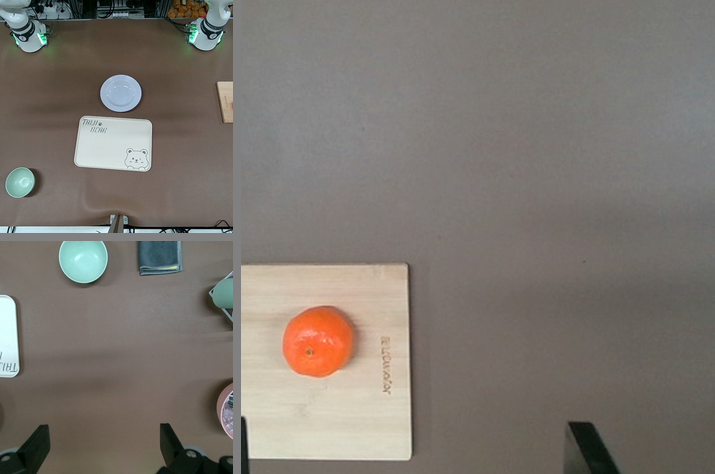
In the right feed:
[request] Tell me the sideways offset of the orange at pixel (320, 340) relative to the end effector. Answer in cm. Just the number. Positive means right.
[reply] -11.7
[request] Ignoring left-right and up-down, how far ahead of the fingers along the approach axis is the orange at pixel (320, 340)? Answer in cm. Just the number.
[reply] 39.8
